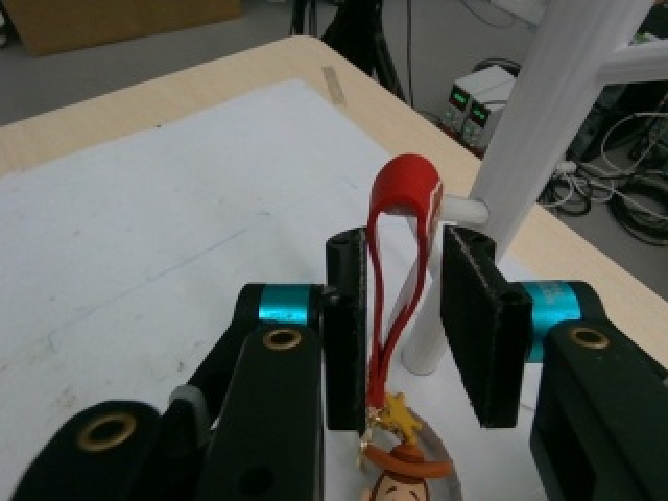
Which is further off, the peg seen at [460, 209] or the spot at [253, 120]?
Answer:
spot at [253, 120]
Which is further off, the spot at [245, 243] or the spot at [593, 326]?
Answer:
spot at [245, 243]
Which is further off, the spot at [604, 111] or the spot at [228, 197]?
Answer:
spot at [604, 111]
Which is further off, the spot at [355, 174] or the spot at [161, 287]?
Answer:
spot at [355, 174]
